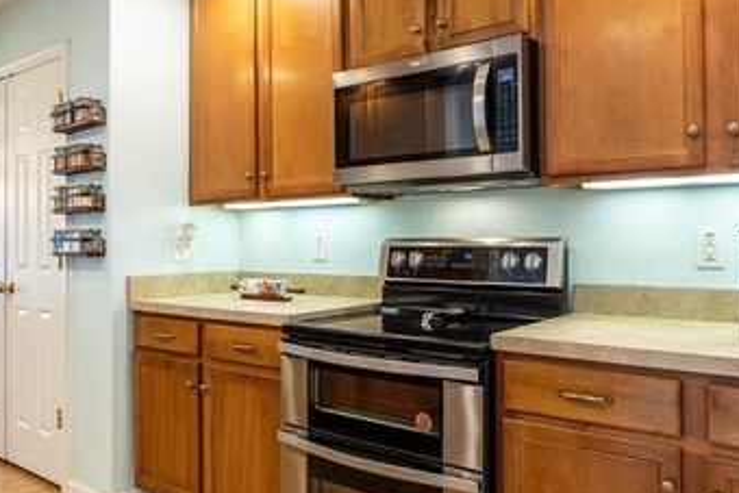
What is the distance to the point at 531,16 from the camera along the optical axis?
6.55 feet

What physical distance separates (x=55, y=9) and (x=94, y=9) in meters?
0.37

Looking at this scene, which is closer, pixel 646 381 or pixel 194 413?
pixel 646 381

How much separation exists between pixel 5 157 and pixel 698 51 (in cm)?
331

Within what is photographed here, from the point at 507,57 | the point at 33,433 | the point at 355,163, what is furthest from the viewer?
the point at 33,433

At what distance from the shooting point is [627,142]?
1848mm

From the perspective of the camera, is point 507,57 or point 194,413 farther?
point 194,413

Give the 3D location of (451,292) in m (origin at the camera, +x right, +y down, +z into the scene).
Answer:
(0.30, 0.16, 2.37)

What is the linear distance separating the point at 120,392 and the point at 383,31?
6.19 ft

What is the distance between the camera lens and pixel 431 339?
6.00 ft

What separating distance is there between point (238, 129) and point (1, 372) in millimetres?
1928

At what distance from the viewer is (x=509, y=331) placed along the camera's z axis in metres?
1.81

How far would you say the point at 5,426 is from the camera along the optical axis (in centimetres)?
346

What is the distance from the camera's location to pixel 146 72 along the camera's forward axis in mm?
2911

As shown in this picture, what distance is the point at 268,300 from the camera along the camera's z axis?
110 inches

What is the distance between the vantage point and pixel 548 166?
6.52ft

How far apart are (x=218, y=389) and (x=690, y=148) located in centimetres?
185

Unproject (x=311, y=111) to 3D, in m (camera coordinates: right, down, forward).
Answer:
(-0.23, -0.55, 2.61)

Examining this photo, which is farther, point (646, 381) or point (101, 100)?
point (101, 100)

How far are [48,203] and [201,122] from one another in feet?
2.80

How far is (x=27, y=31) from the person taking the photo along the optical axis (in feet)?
10.7

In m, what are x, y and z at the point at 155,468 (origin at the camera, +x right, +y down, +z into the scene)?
(-0.92, 0.95, 2.79)

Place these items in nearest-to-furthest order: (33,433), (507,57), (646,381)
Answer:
(646,381), (507,57), (33,433)
